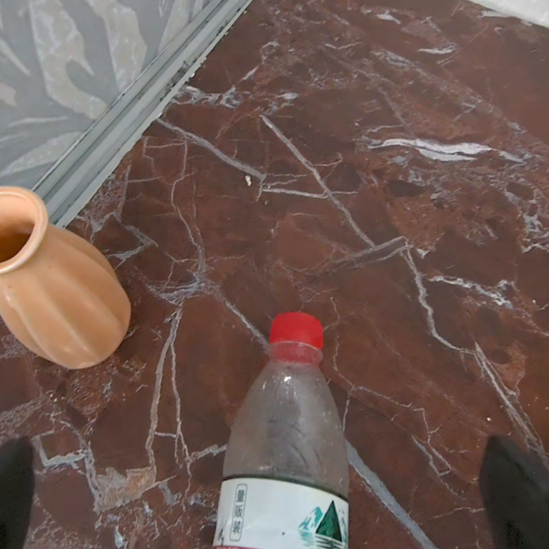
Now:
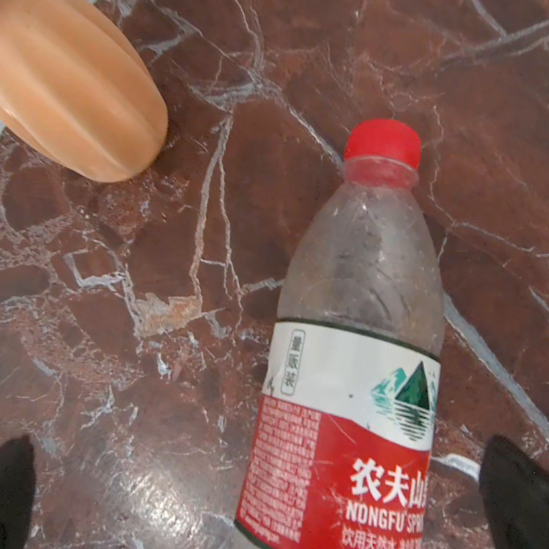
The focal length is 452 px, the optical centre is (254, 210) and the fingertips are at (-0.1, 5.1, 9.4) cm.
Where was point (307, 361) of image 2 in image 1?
[249, 509]
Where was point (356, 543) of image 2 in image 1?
out of view
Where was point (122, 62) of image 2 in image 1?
[104, 279]
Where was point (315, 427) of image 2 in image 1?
out of view
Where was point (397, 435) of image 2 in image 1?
out of view
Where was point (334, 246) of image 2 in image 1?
[265, 413]
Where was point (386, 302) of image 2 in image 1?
[304, 454]
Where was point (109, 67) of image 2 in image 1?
[97, 285]
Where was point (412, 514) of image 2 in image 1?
out of view
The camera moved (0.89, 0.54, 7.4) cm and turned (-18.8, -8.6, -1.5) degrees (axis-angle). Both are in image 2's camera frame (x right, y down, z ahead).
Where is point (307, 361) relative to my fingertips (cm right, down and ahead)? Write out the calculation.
In image 1: (249, 509)
Lens distortion: small, but non-square pixels can throw off triangulation
Estimated depth: about 15.1 cm
Right of the camera: about 1.8 cm
Down from the camera: about 4.7 cm
Offset = (right, down, depth) - fingertips = (1.8, 4.7, 15.1) - (-0.1, 5.1, 9.4) = (1.9, -0.4, 5.7) cm
Between the fingers? no
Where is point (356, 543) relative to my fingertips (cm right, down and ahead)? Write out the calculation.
In image 1: out of view, so can't triangulate
Estimated depth: about 13.0 cm
Right of the camera: about 2.9 cm
Down from the camera: about 9.0 cm
Offset = (right, down, depth) - fingertips = (2.9, 9.0, 13.0) - (-0.1, 5.1, 9.4) = (3.0, 3.9, 3.6) cm
Between the fingers? no
